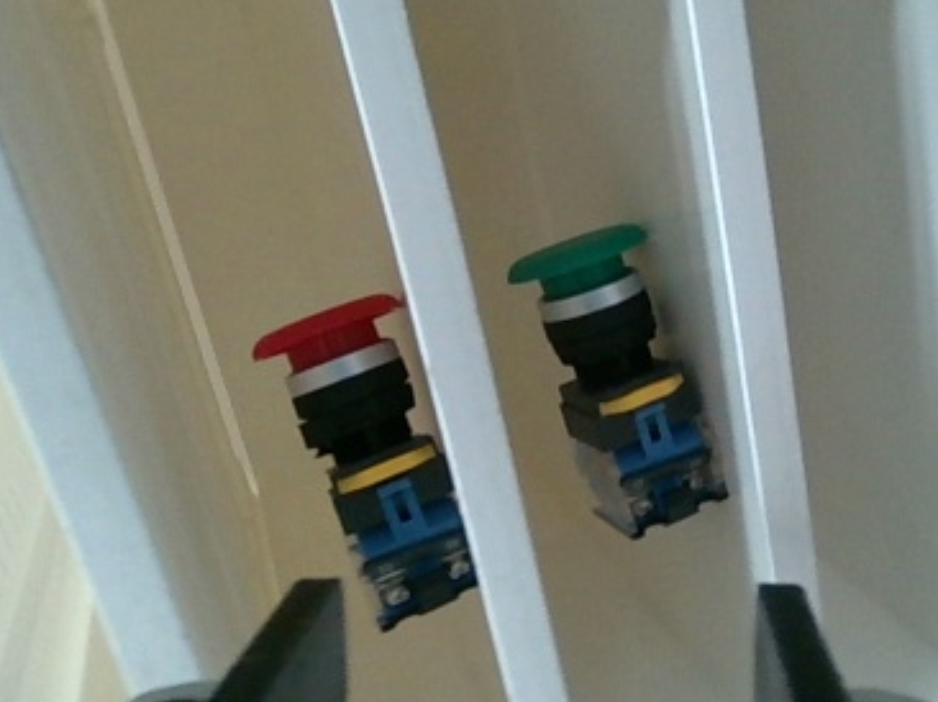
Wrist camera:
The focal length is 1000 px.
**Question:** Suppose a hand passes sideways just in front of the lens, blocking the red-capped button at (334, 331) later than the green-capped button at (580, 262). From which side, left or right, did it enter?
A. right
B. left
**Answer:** A. right

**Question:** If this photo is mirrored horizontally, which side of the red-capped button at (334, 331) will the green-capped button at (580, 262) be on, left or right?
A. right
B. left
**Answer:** B. left

